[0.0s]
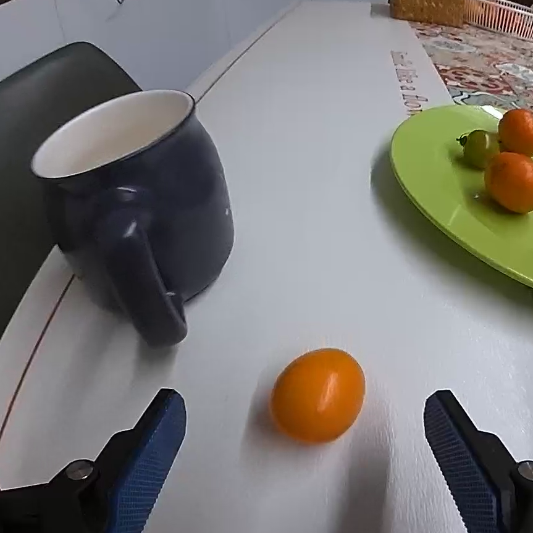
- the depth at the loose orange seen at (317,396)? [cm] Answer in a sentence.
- It's roughly 12.2 centimetres from the lens.
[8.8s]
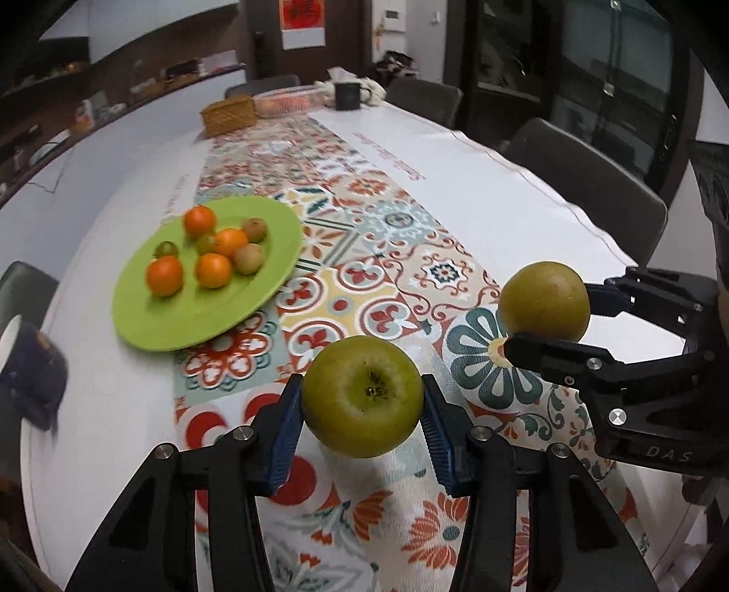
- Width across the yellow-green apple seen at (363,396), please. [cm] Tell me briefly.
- Close to 4.8 centimetres.
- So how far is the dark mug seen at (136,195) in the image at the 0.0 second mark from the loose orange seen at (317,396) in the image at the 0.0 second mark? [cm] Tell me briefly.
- Around 9.5 centimetres.
